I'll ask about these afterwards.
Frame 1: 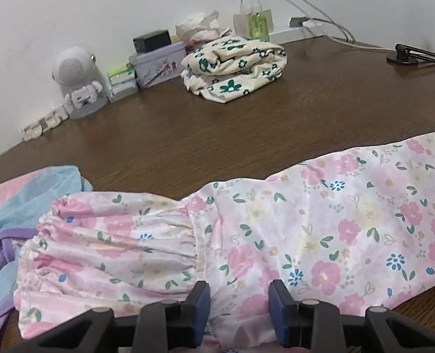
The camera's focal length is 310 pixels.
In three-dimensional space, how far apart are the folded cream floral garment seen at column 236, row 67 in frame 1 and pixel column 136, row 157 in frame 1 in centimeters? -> 19.7 centimetres
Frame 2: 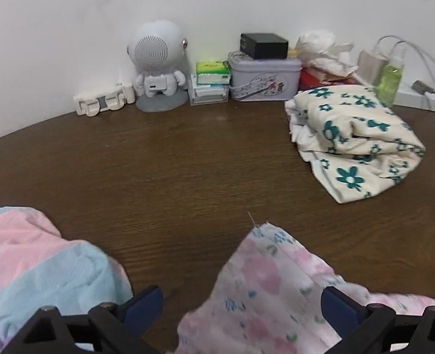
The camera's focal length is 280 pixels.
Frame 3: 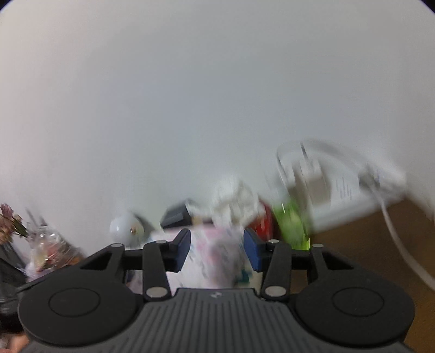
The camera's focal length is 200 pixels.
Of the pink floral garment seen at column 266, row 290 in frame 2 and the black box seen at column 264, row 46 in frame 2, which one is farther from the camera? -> The black box
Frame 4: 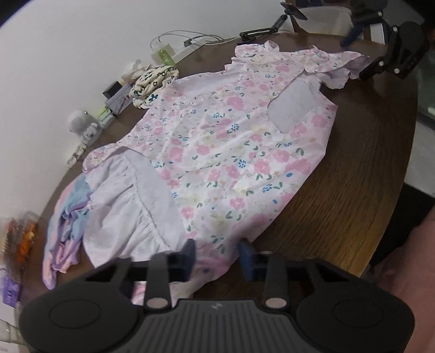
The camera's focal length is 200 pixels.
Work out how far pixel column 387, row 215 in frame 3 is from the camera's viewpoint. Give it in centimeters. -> 19.9 centimetres
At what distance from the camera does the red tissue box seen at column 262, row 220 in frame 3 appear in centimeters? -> 28.7 centimetres
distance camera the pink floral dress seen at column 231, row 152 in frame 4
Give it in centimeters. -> 22.5 centimetres
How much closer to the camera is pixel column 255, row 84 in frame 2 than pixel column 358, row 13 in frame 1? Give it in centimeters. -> 35.9 centimetres
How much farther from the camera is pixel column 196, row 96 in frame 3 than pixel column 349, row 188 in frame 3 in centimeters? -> 3.8 centimetres
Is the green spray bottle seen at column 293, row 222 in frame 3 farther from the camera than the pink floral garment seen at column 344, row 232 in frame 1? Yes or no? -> Yes
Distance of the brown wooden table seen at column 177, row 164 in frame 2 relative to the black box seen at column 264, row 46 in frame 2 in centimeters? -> 21.7 centimetres
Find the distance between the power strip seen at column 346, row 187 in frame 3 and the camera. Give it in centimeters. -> 25.5 centimetres
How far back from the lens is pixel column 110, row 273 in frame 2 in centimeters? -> 17.3 centimetres
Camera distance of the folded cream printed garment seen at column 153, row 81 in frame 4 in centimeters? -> 44.7 centimetres
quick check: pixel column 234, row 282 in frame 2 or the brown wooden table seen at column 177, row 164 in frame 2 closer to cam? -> Pixel column 234, row 282 in frame 2
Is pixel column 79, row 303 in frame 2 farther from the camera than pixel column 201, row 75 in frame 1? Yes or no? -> No
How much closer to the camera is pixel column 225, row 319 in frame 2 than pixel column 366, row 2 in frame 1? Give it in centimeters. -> 58.1 centimetres
